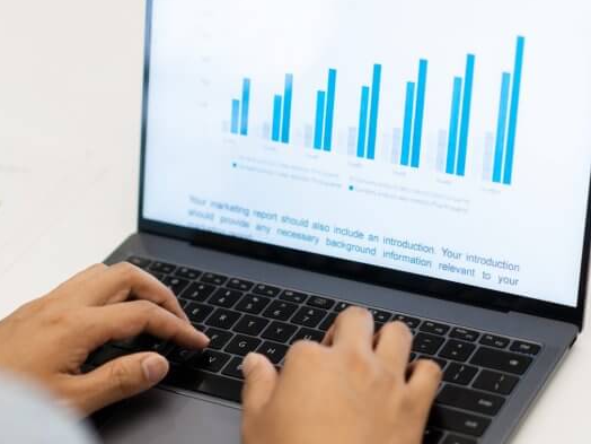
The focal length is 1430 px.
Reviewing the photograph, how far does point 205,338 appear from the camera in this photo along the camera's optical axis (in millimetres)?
1044

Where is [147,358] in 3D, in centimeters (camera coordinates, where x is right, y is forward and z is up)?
(-10, 99, -9)

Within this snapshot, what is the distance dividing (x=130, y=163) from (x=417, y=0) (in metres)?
0.40

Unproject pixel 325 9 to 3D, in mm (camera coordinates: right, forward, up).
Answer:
(23, 1099, 162)

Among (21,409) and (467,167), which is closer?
(21,409)

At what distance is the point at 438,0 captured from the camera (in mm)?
1061

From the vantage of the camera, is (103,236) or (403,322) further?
(103,236)

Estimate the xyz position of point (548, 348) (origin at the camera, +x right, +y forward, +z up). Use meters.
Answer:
(0.18, 1.03, -0.09)

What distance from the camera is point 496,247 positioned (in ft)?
3.50

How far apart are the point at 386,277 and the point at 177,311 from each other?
17 cm

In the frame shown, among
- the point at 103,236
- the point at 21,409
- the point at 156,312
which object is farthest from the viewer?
the point at 103,236

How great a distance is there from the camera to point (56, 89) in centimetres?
150

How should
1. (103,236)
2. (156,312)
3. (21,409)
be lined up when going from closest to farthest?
(21,409) → (156,312) → (103,236)

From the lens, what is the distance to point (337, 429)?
87cm

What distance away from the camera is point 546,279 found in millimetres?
1055

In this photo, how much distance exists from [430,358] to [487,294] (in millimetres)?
88

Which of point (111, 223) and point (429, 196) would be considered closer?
point (429, 196)

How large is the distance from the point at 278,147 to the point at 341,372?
0.26 meters

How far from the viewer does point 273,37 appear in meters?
1.12

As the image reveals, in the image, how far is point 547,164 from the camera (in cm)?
104

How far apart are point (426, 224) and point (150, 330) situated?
23cm

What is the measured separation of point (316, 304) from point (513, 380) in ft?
0.57

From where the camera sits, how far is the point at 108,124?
1.43m
